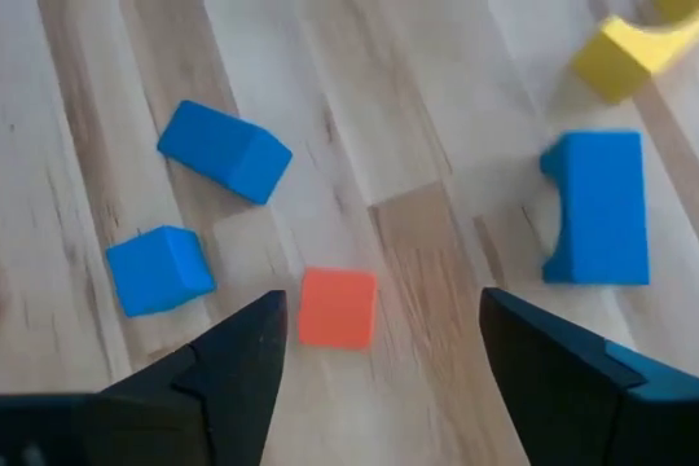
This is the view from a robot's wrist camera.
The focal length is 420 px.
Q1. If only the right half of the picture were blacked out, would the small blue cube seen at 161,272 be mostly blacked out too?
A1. no

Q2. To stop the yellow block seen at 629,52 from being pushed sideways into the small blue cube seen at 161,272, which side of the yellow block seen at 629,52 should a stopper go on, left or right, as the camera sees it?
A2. left

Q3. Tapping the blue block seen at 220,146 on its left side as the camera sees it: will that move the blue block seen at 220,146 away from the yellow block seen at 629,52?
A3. no

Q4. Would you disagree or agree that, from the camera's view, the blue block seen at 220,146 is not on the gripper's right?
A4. agree

